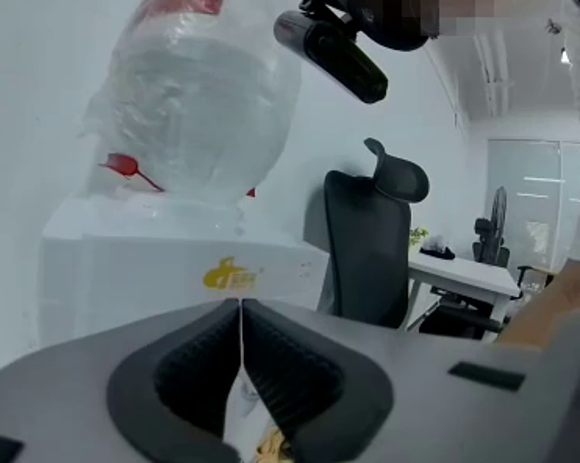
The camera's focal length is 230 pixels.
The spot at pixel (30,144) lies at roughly 203 millimetres from the camera.
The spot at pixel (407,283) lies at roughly 970 millimetres from the camera.
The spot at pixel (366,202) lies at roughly 771 millimetres from the camera.
